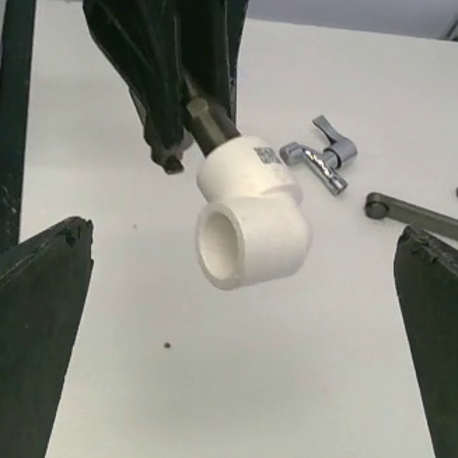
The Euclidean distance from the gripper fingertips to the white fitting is 1.8 inches.
